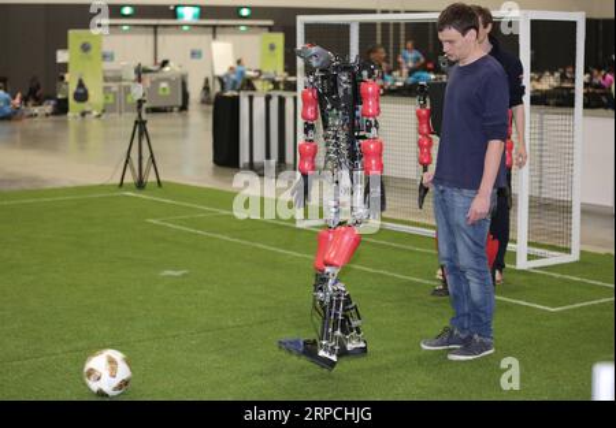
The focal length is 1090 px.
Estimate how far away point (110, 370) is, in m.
5.363
